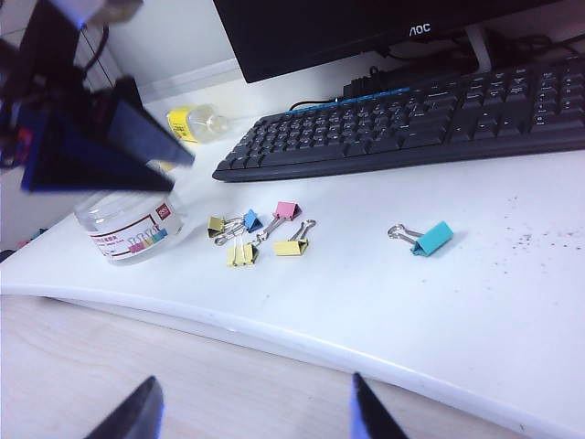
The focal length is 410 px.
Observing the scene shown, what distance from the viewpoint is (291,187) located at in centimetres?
45.3

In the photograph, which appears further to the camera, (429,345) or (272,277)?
(272,277)

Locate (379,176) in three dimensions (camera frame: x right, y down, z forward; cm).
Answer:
(7.9, -4.1, 40.0)

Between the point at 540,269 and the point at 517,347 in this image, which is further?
the point at 540,269

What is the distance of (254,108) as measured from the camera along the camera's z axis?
0.767m

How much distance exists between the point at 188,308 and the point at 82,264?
0.700ft

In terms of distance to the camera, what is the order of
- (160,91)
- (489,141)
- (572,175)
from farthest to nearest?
1. (160,91)
2. (489,141)
3. (572,175)

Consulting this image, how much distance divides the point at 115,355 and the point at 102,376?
25mm

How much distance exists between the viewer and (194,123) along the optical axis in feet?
2.334

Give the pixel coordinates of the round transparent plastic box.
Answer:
(129, 224)

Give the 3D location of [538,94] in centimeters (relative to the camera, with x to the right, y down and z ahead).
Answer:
(21.0, -10.8, 36.4)

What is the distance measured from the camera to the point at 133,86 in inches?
12.95

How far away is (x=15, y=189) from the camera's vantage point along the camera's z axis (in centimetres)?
78.4

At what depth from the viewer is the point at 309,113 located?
546 millimetres

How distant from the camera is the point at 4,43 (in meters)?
0.270

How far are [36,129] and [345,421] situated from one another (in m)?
0.255

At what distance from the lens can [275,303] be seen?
11.64 inches

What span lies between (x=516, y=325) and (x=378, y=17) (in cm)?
37.7
